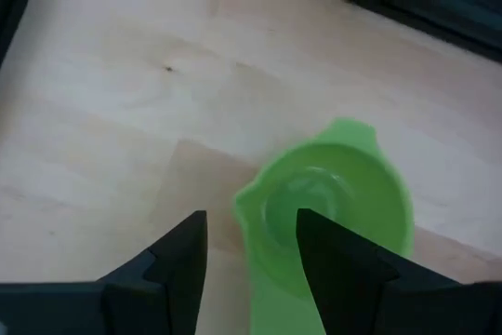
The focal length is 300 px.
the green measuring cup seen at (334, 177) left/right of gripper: right
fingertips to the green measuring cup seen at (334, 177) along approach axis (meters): 0.02
